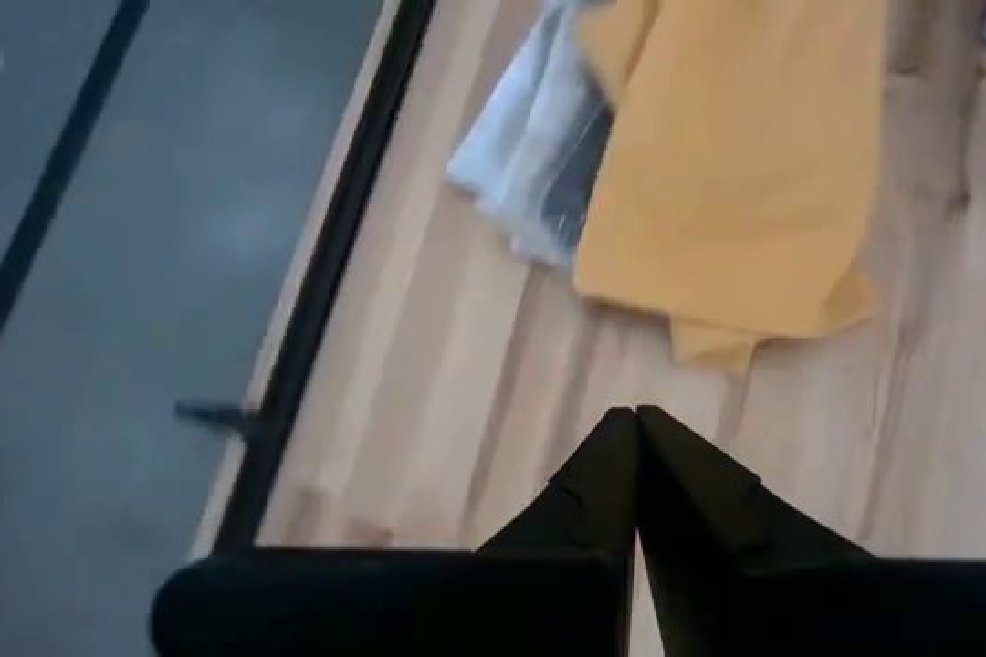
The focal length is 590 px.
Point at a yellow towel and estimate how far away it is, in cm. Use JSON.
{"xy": [744, 79], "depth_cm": 35.8}
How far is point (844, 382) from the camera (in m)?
0.418
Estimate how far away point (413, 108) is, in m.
0.486
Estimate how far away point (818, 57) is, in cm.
35.3
